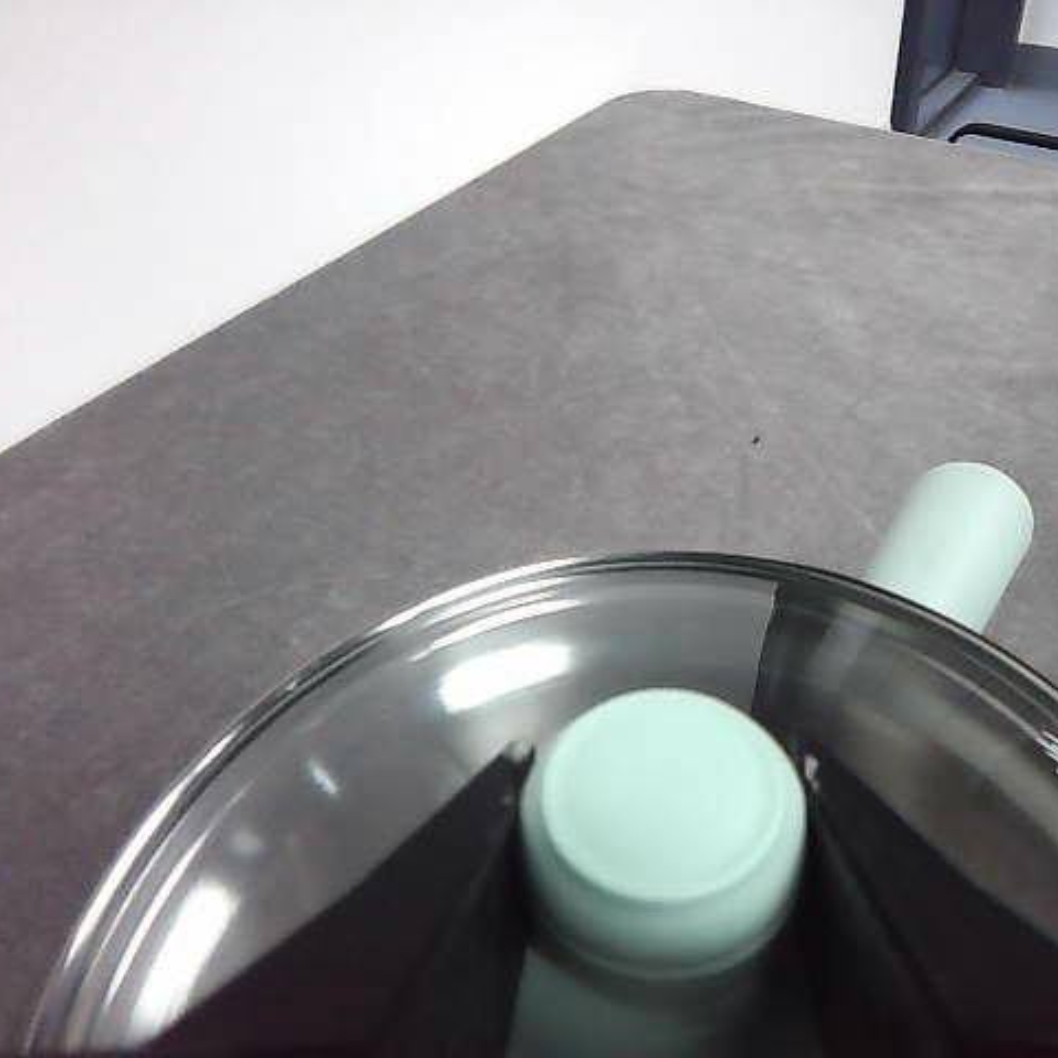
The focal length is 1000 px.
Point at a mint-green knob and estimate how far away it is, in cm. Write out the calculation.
Location: (662, 805)
Opposite edges: (663, 688), (663, 977)
Apparent size = 977 - 688 = 289 px
Physical size ≈ 3.0 cm
Depth = focal length * physical size / apparent size = 1000 * 3.0 / 289 = 10.4 cm
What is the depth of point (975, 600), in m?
0.223
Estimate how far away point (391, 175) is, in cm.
59.3
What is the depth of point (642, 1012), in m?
0.104
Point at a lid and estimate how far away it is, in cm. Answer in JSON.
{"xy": [970, 748], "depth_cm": 16.4}
